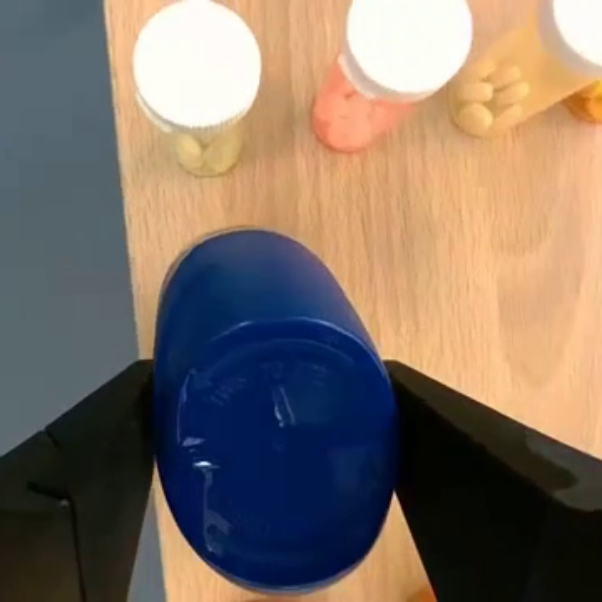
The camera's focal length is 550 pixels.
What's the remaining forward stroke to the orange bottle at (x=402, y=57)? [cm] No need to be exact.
3 centimeters
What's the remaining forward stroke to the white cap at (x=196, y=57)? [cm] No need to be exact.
3 centimeters
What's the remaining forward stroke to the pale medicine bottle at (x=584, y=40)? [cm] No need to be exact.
3 centimeters
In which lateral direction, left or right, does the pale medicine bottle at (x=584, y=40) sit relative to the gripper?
Right
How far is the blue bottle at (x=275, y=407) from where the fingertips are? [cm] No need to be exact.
3 centimeters
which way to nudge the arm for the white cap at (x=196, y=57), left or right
Left
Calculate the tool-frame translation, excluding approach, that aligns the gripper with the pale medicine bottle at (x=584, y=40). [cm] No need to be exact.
Right by 6 centimeters, up by 7 centimeters
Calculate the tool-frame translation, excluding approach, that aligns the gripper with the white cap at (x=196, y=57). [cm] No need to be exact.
Left by 2 centimeters, up by 6 centimeters
